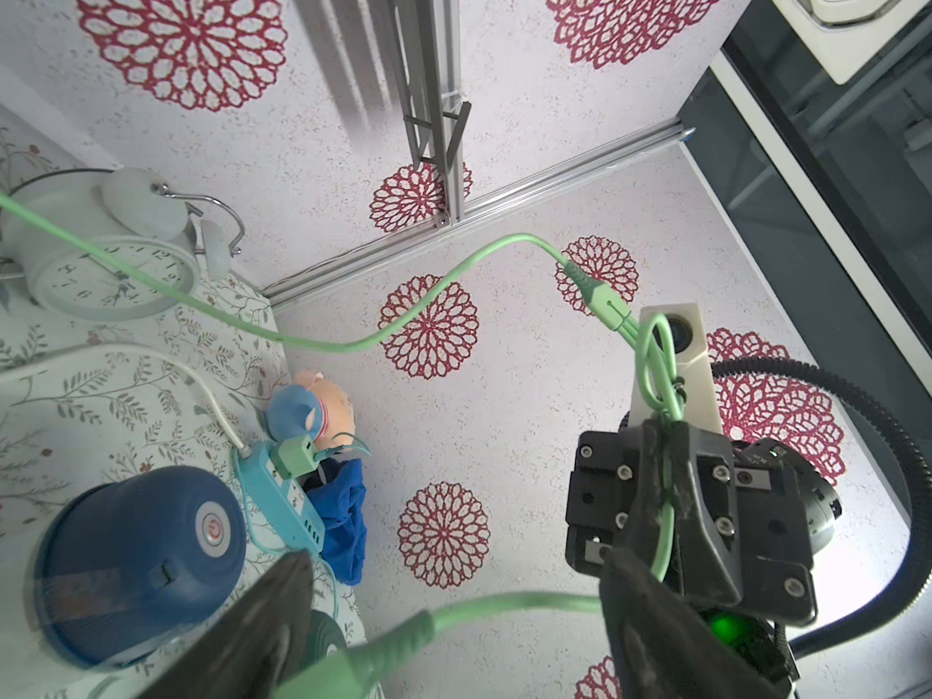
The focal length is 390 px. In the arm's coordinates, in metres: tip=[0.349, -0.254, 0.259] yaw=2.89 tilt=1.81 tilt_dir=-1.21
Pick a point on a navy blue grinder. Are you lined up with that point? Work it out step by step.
Navy blue grinder: pixel (139, 563)
Where the gripper would land, going straight down: left of the picture
Gap right in the picture ≈ -0.035 m, ignoring height (the point only appears right of the landing spot because of the viewpoint)
Gap up in the picture ≈ 0.096 m
Picture right, in the arm's axes = (cos(yaw), sin(yaw)) = (cos(2.89), sin(2.89)) = (-0.969, 0.249)
Picture up, in the arm's axes = (-sin(yaw), cos(yaw)) = (-0.249, -0.969)
Move = gap right * picture right + gap up * picture up = -0.035 * (-0.969, 0.249) + 0.096 * (-0.249, -0.969) = (0.010, -0.102) m
Target = tip + move = (0.349, -0.254) + (0.010, -0.102) = (0.359, -0.356) m
Distance to move = sqrt(0.010^2 + (-0.102)^2) = 0.102 m
Lined up (within 0.02 m)? 0.102 >= 0.02, so no
